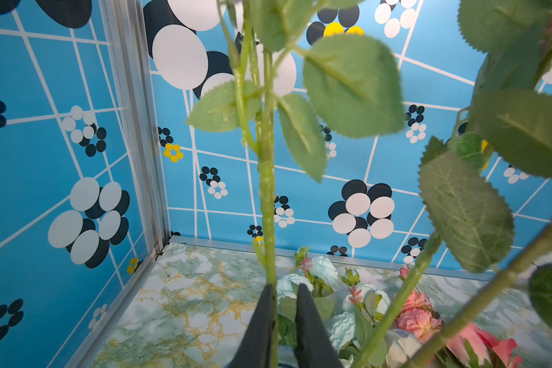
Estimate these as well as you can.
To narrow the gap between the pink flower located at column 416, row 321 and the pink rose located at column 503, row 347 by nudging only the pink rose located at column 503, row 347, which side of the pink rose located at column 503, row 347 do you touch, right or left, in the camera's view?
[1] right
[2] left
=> 1
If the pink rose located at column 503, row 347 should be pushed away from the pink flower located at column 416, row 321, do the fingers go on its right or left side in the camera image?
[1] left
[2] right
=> 1
